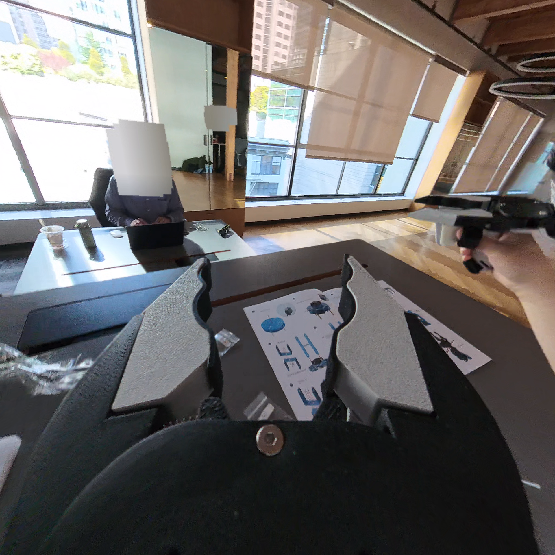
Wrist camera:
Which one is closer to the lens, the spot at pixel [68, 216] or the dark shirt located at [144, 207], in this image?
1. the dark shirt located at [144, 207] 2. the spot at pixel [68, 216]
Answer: 1. the dark shirt located at [144, 207]
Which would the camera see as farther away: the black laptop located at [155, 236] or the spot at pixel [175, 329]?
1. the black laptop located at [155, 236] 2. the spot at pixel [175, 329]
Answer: 1. the black laptop located at [155, 236]
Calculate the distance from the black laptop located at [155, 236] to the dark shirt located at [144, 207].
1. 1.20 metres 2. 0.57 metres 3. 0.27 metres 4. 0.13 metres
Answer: 2. 0.57 metres
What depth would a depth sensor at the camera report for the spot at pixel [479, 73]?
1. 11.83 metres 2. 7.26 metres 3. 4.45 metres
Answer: 3. 4.45 metres
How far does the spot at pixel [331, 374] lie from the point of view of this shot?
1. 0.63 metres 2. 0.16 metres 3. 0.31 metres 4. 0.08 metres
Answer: 4. 0.08 metres
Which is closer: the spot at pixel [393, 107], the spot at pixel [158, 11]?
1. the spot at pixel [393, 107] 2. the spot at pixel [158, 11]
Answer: 2. the spot at pixel [158, 11]
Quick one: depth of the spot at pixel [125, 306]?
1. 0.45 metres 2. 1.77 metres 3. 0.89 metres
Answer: 1. 0.45 metres
